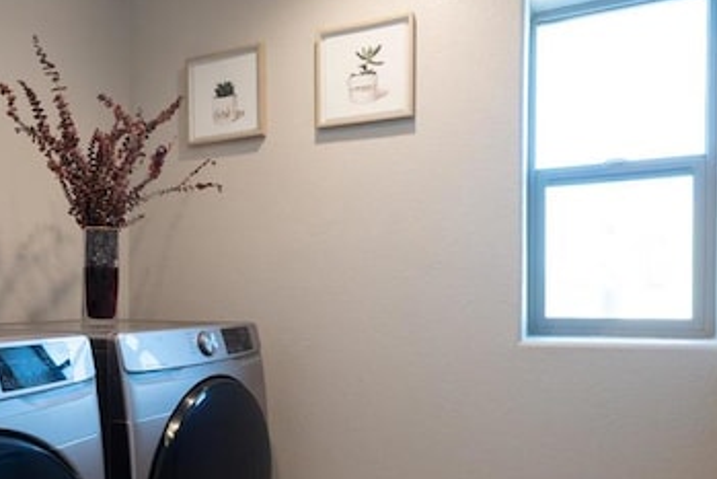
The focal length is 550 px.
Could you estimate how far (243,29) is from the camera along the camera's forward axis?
2.10m

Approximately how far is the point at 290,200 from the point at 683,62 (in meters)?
1.30

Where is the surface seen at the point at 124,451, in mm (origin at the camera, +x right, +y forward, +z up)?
(-486, 1026, -437)

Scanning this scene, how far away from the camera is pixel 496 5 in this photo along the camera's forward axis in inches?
72.8

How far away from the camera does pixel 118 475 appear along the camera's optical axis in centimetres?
103

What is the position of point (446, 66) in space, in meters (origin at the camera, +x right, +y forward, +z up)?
(0.25, 1.87, 0.52)

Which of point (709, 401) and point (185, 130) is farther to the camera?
point (185, 130)

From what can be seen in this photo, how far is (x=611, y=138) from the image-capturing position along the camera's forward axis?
1991mm

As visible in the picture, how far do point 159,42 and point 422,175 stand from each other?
3.99 feet

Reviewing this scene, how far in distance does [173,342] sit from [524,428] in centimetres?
110

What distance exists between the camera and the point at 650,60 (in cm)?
200

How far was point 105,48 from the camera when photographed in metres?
2.12

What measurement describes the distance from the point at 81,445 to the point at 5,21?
1486mm

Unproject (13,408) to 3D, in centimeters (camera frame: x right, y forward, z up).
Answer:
(-56, 79, -27)

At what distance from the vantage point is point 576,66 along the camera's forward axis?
2053 millimetres

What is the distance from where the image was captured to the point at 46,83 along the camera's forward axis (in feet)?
6.03

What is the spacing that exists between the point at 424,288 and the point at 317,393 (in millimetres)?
520

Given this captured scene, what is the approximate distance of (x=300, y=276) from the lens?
1.94m

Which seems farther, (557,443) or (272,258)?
(272,258)

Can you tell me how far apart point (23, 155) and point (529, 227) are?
67.6 inches
